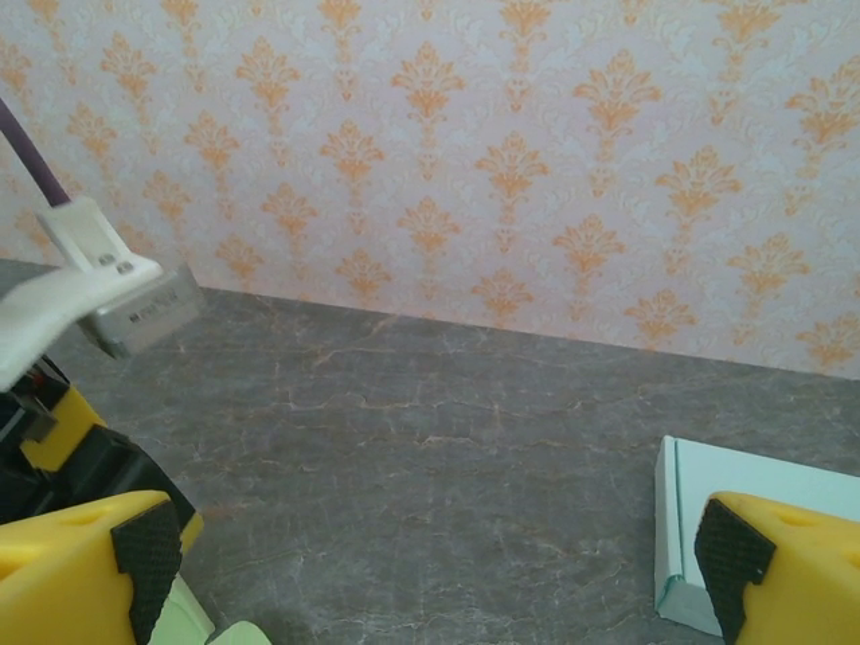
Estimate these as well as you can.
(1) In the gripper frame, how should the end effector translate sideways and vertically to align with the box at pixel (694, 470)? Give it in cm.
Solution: 16.2 to the right, then 15.7 down
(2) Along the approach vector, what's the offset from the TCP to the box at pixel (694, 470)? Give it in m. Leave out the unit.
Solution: 0.184
